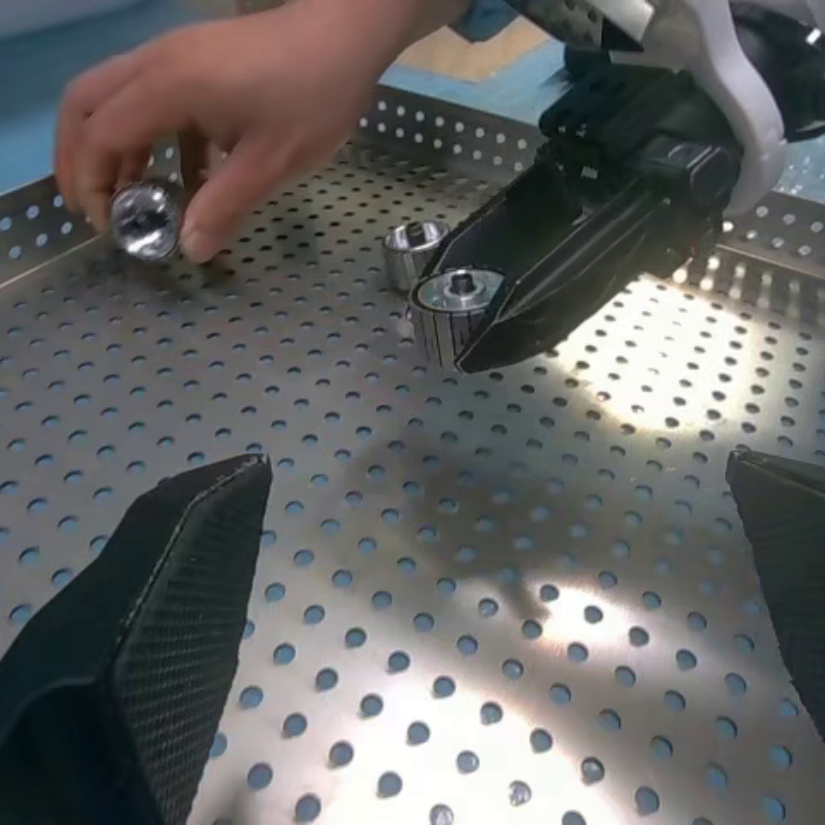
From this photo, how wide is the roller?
0.031m.
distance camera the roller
0.305m.
